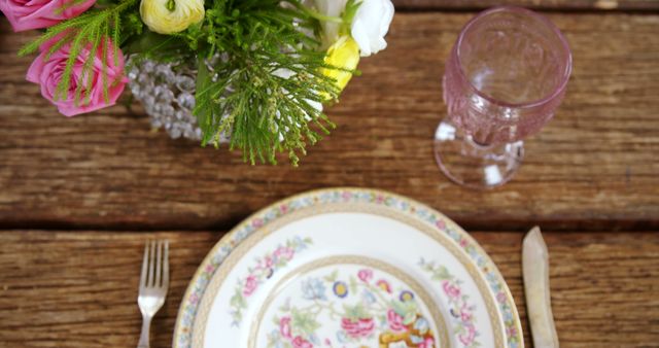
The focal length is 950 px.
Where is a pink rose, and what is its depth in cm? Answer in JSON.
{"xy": [95, 90], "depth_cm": 59.9}
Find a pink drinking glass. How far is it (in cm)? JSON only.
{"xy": [498, 93], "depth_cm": 75.8}
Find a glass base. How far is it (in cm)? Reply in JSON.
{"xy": [475, 159], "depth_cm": 76.0}
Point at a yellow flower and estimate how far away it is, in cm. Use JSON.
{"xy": [342, 60], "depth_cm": 61.9}
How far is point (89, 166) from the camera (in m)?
0.74
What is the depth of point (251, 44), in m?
0.62
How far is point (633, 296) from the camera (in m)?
0.71
